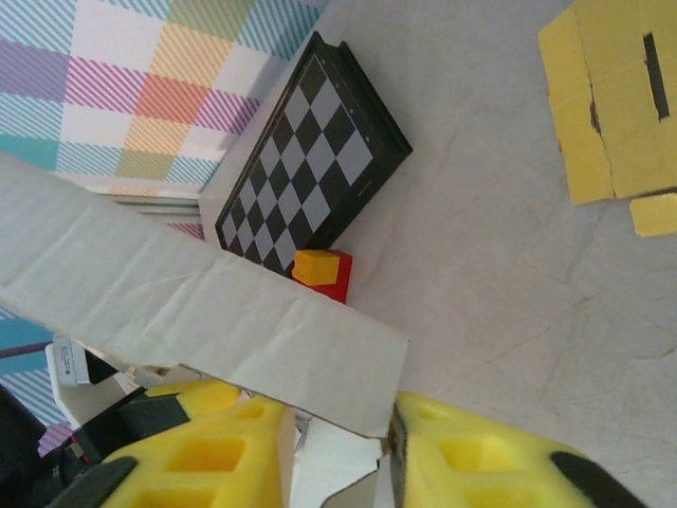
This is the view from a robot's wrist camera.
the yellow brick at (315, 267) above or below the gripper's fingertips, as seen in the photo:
above
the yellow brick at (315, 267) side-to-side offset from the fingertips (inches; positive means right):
-0.9
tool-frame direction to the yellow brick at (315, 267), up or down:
down
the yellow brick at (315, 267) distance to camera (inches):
17.8
